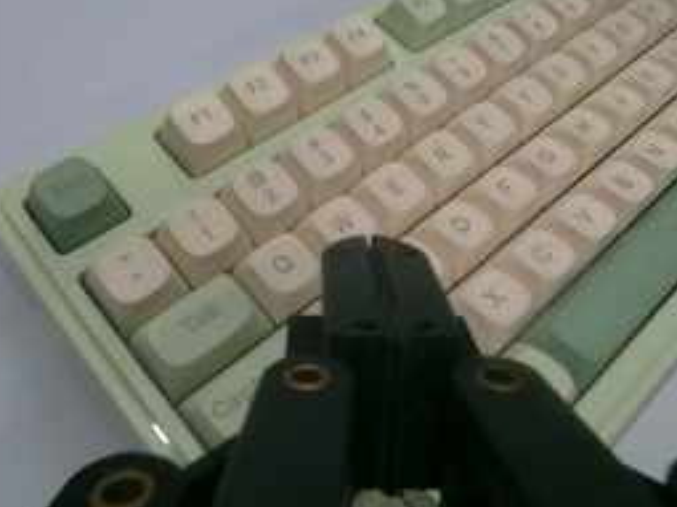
Find a keyboard. Give the pixel, then the depth in m. Answer: x=487, y=134, 0.166m
Which of pixel x=317, y=364 or pixel x=431, y=96 is the shorter distance from the camera? Answer: Pixel x=317, y=364.
Let me know how far beyond pixel x=428, y=208 pixel x=112, y=11 sits along the viewing direction. Answer: 0.078m.
